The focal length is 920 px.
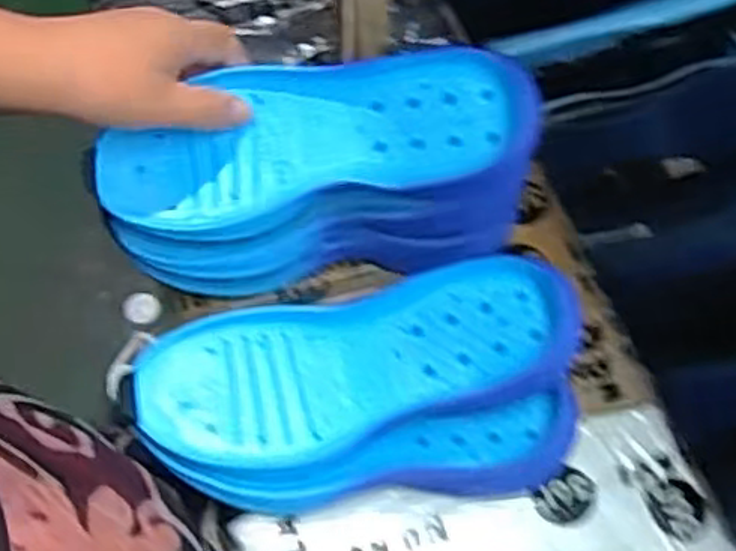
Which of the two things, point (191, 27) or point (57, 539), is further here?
point (191, 27)

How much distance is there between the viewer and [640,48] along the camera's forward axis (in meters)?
0.980

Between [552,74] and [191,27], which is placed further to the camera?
[552,74]

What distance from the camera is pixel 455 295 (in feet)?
1.594

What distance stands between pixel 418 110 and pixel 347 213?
66 mm

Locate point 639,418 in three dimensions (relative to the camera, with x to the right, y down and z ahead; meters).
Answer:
(0.148, 0.079, 0.518)

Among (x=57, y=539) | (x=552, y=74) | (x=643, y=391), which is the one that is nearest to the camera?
(x=57, y=539)

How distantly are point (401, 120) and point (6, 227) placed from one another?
3.236ft

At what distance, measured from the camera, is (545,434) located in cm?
48.9

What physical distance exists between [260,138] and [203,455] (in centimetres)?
17.4

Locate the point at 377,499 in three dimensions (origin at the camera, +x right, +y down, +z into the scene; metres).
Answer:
(0.005, 0.120, 0.490)

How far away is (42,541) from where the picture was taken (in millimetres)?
315

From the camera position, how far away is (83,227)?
132.5 cm

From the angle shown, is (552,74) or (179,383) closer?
(179,383)

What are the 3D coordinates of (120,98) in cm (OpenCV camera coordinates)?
(-12.3, -8.8, 45.1)

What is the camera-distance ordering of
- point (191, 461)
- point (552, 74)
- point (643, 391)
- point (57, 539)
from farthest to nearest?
point (552, 74)
point (643, 391)
point (191, 461)
point (57, 539)

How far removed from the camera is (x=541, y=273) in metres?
0.470

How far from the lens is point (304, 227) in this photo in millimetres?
504

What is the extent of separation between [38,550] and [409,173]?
10.56 inches

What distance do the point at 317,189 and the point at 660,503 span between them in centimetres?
24.6

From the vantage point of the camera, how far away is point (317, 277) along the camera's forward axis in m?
0.553

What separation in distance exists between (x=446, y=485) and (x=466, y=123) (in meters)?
0.192

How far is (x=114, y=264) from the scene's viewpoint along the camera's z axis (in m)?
1.313
